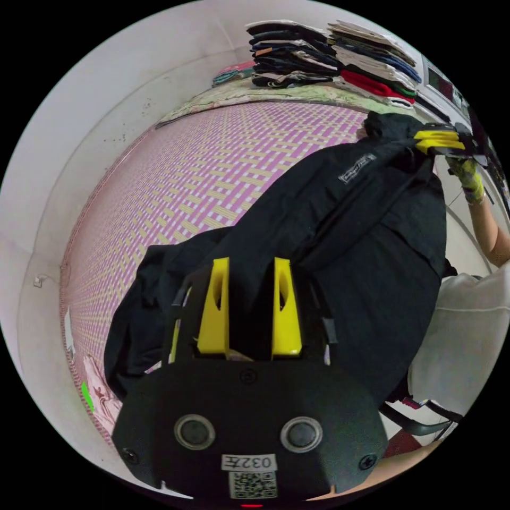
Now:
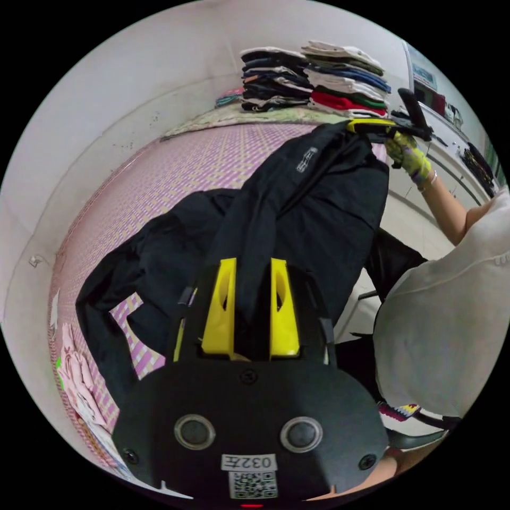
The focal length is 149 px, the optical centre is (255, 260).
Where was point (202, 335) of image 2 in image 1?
on the gripper
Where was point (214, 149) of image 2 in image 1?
[234, 136]
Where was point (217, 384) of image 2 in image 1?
on the gripper
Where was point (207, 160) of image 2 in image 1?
[231, 152]
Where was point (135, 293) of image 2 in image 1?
hidden
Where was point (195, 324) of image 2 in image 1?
on the gripper
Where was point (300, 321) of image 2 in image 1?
on the gripper
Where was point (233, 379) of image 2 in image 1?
on the gripper
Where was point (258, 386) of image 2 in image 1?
on the gripper
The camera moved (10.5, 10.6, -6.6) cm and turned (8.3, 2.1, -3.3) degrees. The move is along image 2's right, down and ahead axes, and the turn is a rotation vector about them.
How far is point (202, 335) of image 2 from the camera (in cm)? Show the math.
Same point in image 1: it moves with the camera, so can't triangulate
Depth by eye ≈ 6.4 cm
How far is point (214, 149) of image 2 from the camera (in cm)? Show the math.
Same point in image 1: (234, 136)
Lens distortion: too large to triangulate
Depth by eye ≈ 48.1 cm
